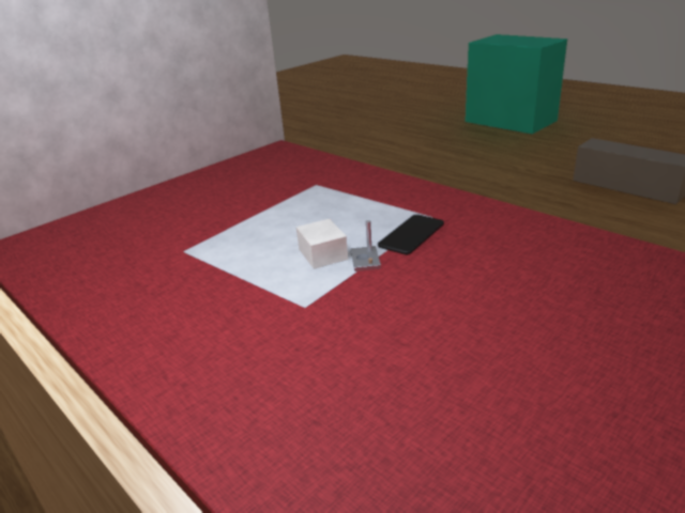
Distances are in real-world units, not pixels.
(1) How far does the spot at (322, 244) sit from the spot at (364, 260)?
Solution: Approx. 7.9 cm.
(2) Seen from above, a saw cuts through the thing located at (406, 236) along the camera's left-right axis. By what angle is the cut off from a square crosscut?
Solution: Approx. 38°.
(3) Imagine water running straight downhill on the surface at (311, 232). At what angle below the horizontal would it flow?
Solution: Approx. 0°.
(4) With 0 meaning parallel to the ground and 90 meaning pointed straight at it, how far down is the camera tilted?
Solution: Approx. 30°.
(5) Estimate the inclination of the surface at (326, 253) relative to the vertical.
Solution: Approx. 0°.
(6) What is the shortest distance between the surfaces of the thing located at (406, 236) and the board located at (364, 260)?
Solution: Approx. 0.8 cm.
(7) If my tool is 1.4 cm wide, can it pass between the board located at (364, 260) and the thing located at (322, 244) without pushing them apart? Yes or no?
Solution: No.
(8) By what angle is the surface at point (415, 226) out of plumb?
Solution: Approx. 90°.
